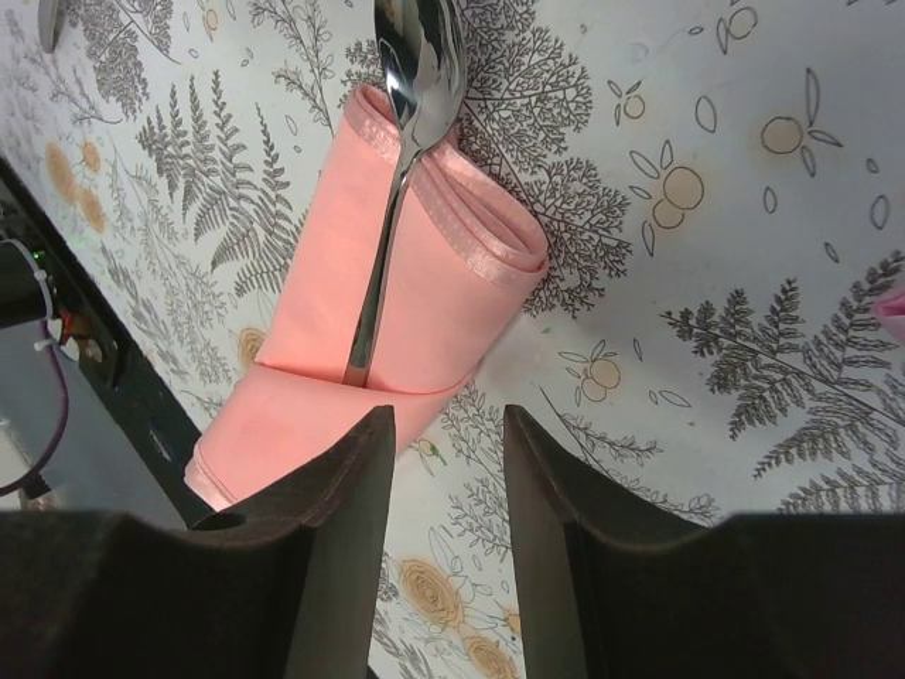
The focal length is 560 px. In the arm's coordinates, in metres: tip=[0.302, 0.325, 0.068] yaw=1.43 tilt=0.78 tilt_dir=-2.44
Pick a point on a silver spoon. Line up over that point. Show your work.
Silver spoon: pixel (419, 34)
Where the gripper would land: (539, 356)
Error right in the image ≈ -0.023 m
Error up in the image ≈ 0.095 m
Image right, in the arm's axes = (cos(yaw), sin(yaw)) = (cos(1.43), sin(1.43)) = (0.140, 0.990)
Image up, in the arm's axes = (-sin(yaw), cos(yaw)) = (-0.990, 0.140)
Move = error right * image right + error up * image up = -0.023 * (0.140, 0.990) + 0.095 * (-0.990, 0.140) = (-0.097, -0.009) m
Target = tip + move = (0.302, 0.325) + (-0.097, -0.009) = (0.205, 0.316) m
Distance to move = sqrt((-0.097)^2 + (-0.009)^2) = 0.097 m
Lined up before moving (within 0.02 m)? 0.097 >= 0.02, so no
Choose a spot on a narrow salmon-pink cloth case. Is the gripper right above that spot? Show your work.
Narrow salmon-pink cloth case: pixel (470, 251)
Where the gripper would land: (539, 356)
Error right in the image ≈ -0.015 m
Error up in the image ≈ 0.038 m
Image right, in the arm's axes = (cos(yaw), sin(yaw)) = (cos(1.43), sin(1.43)) = (0.140, 0.990)
Image up, in the arm's axes = (-sin(yaw), cos(yaw)) = (-0.990, 0.140)
Move = error right * image right + error up * image up = -0.015 * (0.140, 0.990) + 0.038 * (-0.990, 0.140) = (-0.040, -0.010) m
Target = tip + move = (0.302, 0.325) + (-0.040, -0.010) = (0.262, 0.315) m
Distance to move = sqrt((-0.040)^2 + (-0.010)^2) = 0.041 m
Lined up (within 0.02 m)? 0.041 >= 0.02, so no
